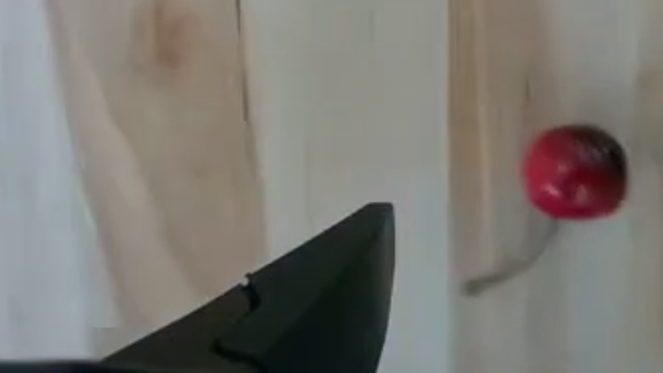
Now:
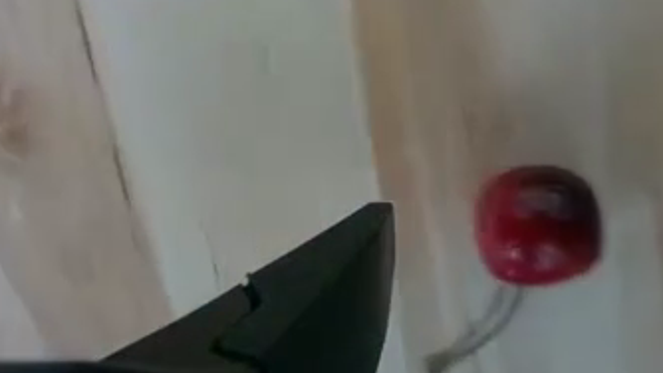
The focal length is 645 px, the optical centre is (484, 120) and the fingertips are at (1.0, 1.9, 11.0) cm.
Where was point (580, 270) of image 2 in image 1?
[607, 211]
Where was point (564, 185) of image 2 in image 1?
[600, 142]
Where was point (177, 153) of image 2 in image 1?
[293, 89]
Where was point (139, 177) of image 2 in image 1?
[260, 105]
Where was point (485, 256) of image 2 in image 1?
[530, 192]
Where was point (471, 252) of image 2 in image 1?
[515, 194]
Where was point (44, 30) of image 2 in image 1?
out of view
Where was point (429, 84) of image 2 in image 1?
[500, 54]
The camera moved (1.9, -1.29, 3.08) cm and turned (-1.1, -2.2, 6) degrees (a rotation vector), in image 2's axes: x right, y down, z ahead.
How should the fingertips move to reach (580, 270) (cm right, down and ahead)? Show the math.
In image 1: (607, 211)
Lens distortion: small
Corrected for the turn = (607, 211) rotated by (1.1, 2.2, -6) degrees = (641, 184)
Disparity in y = 184 - 270 = -86 px
Pixels from centre = 184 - 120 = 64 px
Depth = (focal length * move down - pixels from centre * move ahead) / disparity = (645 * (-1.29) - 64 * 3.08) / (-86) = (-832.05 - 197.12) / (-86) = -1029.17 / (-86) = 12.0 cm
Right of the camera = (x - centre x) * depth / focal length = (580 - 484) * 12.0 / 645 = 1.8 cm
Down from the camera = (y - centre y) * depth / focal length = (270 - 120) * 12.0 / 645 = 2.8 cm
Offset = (right, down, depth) - fingertips = (1.8, 2.8, 12.0) - (1.0, 1.9, 11.0) = (0.8, 0.9, 1.0) cm
Between the fingers? maybe
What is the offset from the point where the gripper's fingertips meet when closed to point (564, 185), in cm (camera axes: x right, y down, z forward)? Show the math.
In image 1: (600, 142)
Lens distortion: small
Corrected for the turn = (600, 142) rotated by (1.1, 2.2, -6) degrees = (627, 116)
Disparity in y = 116 - 185 = -69 px
Pixels from centre = 116 - 120 = -4 px
Depth = (focal length * move down - pixels from centre * move ahead) / disparity = (645 * (-1.29) - (-4) * 3.08) / (-69) = (-832.05 - (-12.32)) / (-69) = -819.73 / (-69) = 11.9 cm
Right of the camera = (x - centre x) * depth / focal length = (564 - 484) * 11.9 / 645 = 1.5 cm
Down from the camera = (y - centre y) * depth / focal length = (185 - 120) * 11.9 / 645 = 1.2 cm
Offset = (right, down, depth) - fingertips = (1.5, 1.2, 11.9) - (1.0, 1.9, 11.0) = (0.5, -0.7, 0.9) cm
Between the fingers? maybe
